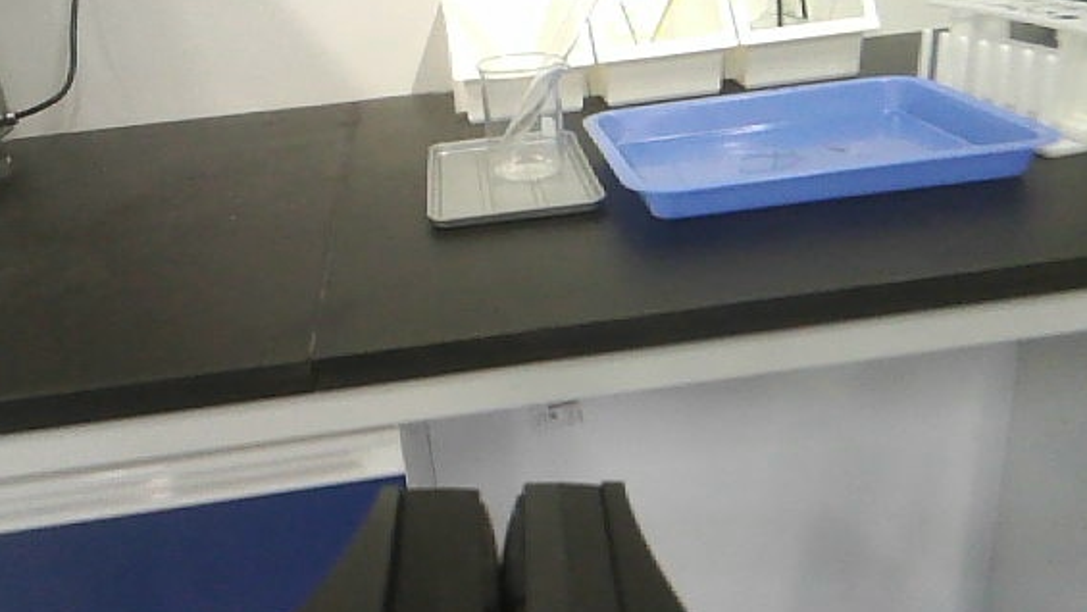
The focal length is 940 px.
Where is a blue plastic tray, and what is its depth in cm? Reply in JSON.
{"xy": [733, 153], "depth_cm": 86.4}
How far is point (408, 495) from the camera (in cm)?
12.3
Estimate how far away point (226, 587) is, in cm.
65.5
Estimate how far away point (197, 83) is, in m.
1.232
